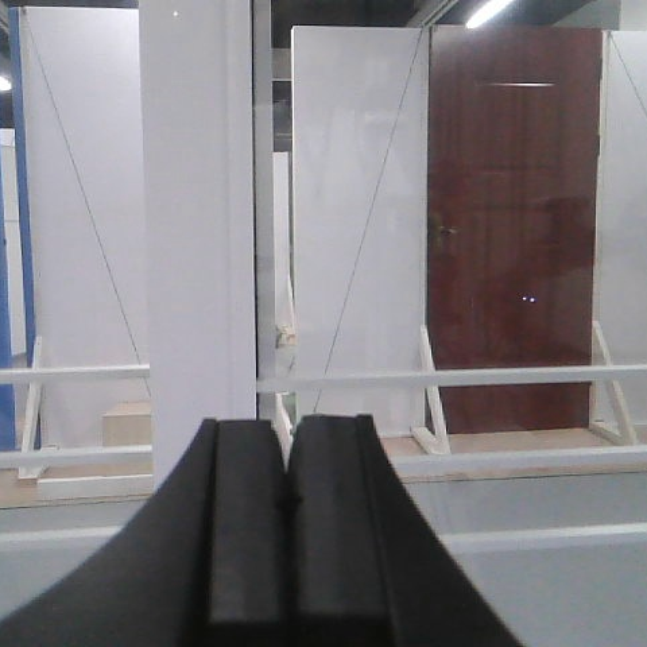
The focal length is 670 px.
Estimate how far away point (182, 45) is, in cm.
46.9
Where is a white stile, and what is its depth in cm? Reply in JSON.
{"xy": [196, 228], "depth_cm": 47.4}
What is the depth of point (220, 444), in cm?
10.5
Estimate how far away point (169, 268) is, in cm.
47.7
